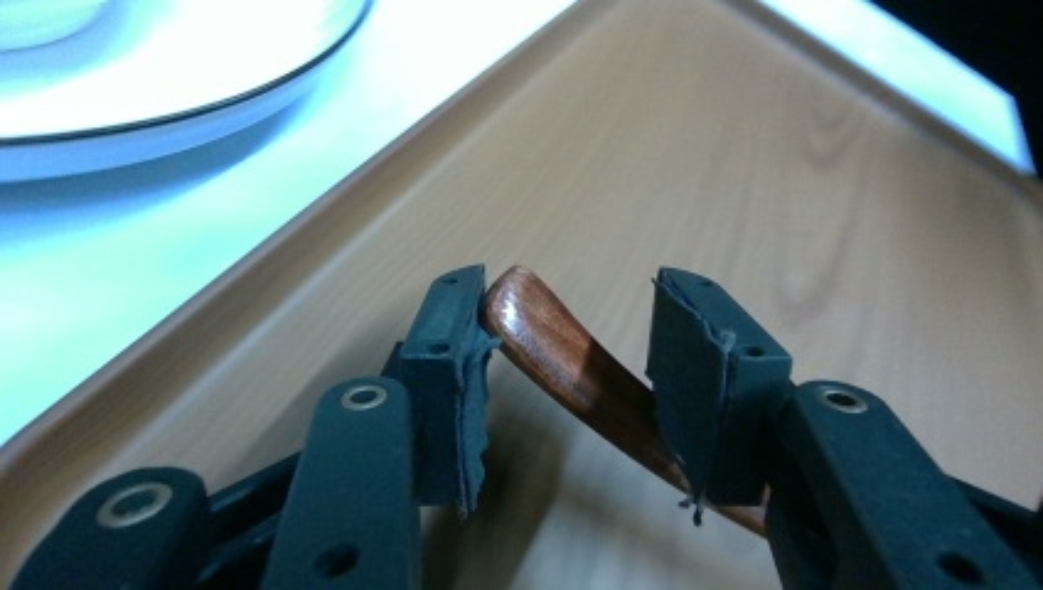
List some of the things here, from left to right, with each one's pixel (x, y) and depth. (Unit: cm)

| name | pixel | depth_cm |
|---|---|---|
| white plate | [146, 79] | 12.5 |
| wooden tray | [626, 141] | 19.0 |

